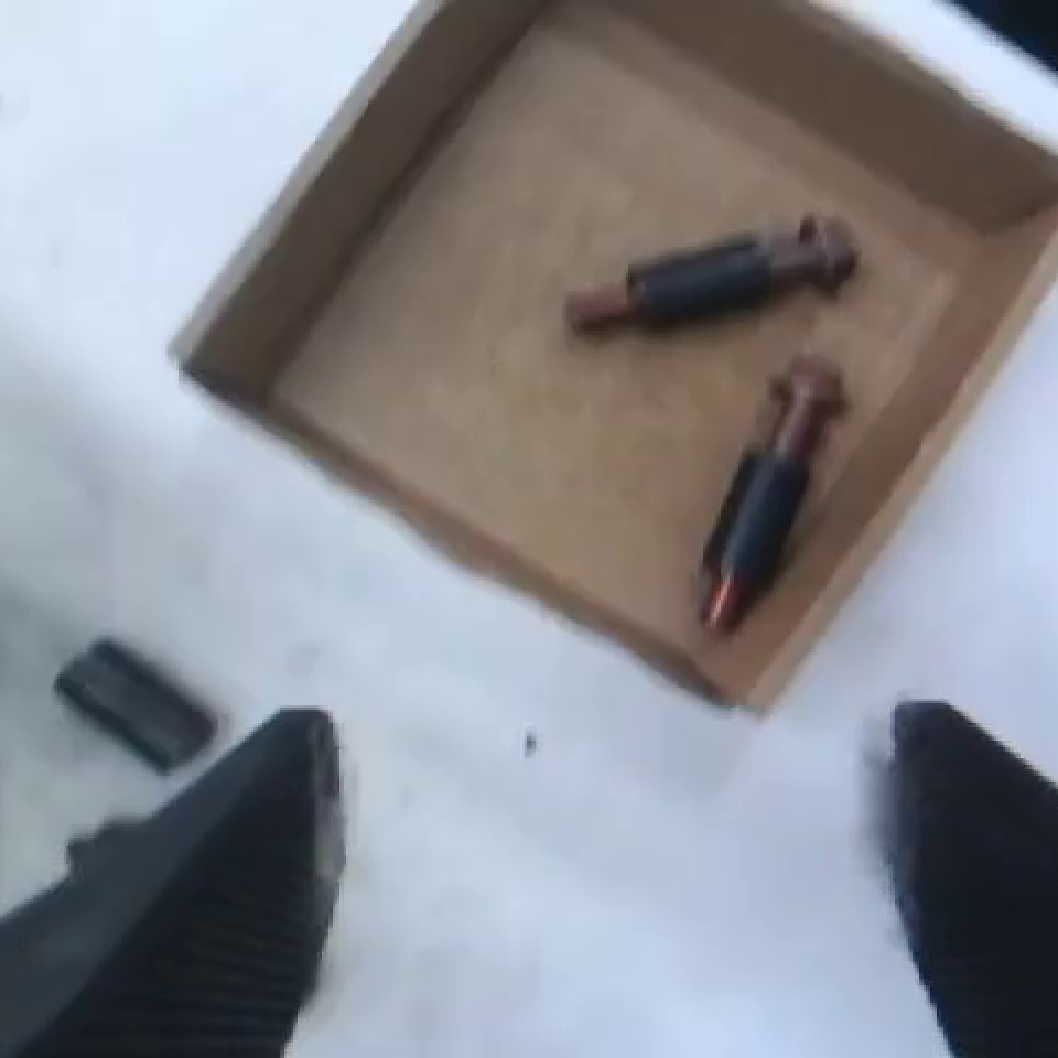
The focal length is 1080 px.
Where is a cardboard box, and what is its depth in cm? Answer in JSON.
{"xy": [530, 144], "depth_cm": 28.9}
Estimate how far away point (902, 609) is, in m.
0.288
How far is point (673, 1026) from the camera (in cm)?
27.7
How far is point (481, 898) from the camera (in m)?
0.275
